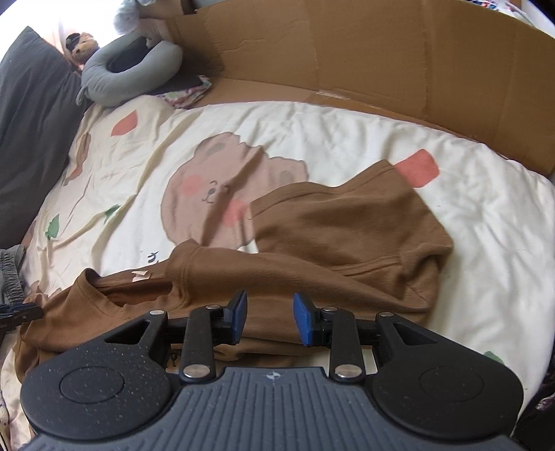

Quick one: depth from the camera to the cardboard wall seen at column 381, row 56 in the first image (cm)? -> 28.7 centimetres
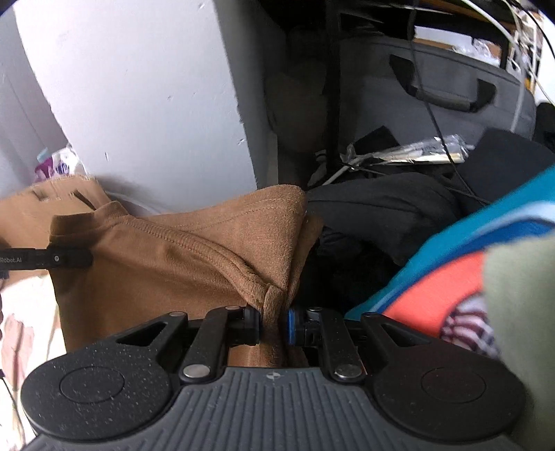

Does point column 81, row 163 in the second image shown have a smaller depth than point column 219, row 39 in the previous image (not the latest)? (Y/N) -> Y
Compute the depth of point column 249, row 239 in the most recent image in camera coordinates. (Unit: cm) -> 13.0 centimetres
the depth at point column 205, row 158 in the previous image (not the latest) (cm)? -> 35.6 centimetres
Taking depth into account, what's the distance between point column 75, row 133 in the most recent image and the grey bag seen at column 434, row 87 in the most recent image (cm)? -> 46.9 centimetres
